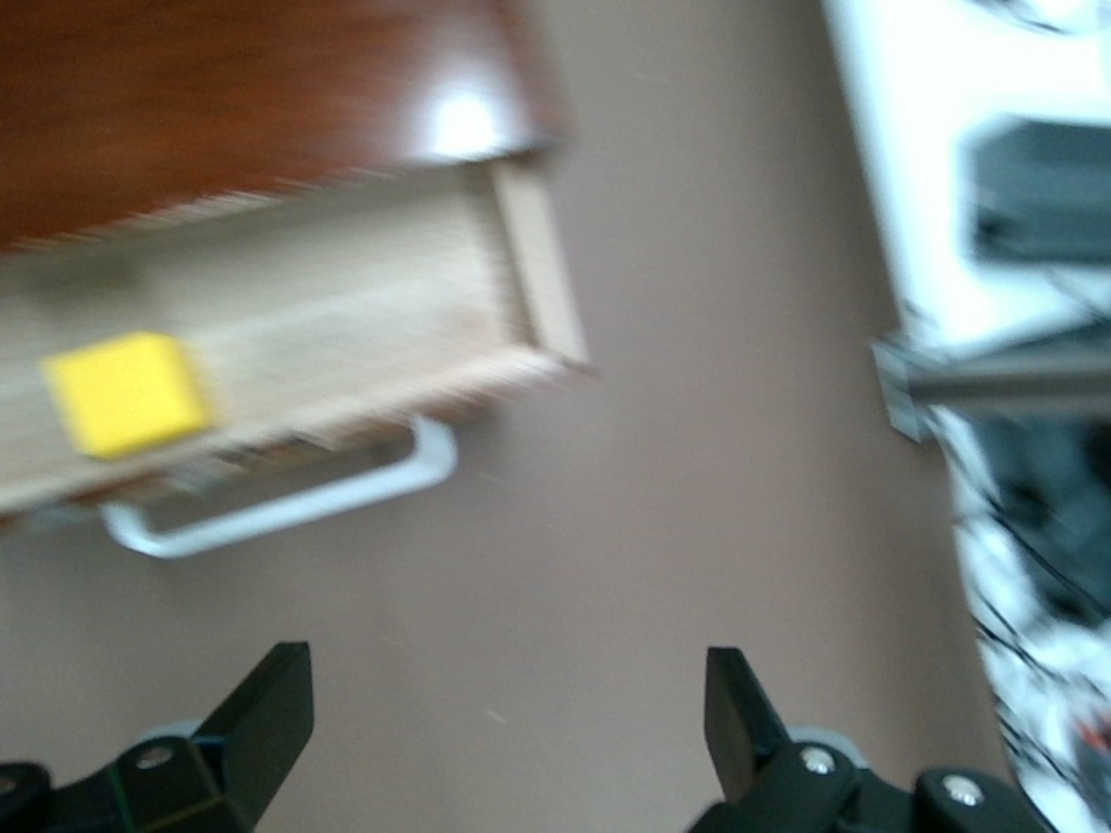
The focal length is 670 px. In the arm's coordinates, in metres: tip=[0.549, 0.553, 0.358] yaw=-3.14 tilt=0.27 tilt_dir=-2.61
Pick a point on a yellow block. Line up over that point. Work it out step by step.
Yellow block: pixel (125, 391)
Where the gripper would land: (432, 507)
Gap right in the image ≈ -0.153 m
Gap up in the image ≈ 0.077 m
Image right, in the arm's axes = (cos(yaw), sin(yaw)) = (cos(-3.14), sin(-3.14)) = (-1.000, -0.002)
Image up, in the arm's axes = (-sin(yaw), cos(yaw)) = (0.002, -1.000)
Move = gap right × image right + gap up × image up = -0.153 × (-1.000, -0.002) + 0.077 × (0.002, -1.000) = (0.153, -0.077) m
New position = tip + move = (0.549, 0.553) + (0.153, -0.077) = (0.702, 0.476) m
Length of the move = √(0.153² + (-0.077)²) = 0.171 m
Lined up to begin with (within 0.02 m)? 0.171 ≥ 0.02, so no
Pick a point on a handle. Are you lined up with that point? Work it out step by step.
Handle: pixel (245, 524)
Where the gripper would land: (432, 507)
Gap right in the image ≈ -0.133 m
Gap up in the image ≈ -0.008 m
Image right, in the arm's axes = (cos(yaw), sin(yaw)) = (cos(-3.14), sin(-3.14)) = (-1.000, -0.002)
Image up, in the arm's axes = (-sin(yaw), cos(yaw)) = (0.002, -1.000)
Move = gap right × image right + gap up × image up = -0.133 × (-1.000, -0.002) + (-0.008) × (0.002, -1.000) = (0.133, 0.008) m
New position = tip + move = (0.549, 0.553) + (0.133, 0.008) = (0.682, 0.561) m
Length of the move = √(0.133² + 0.008²) = 0.133 m
Lined up (within 0.02 m)? 0.133 ≥ 0.02, so no
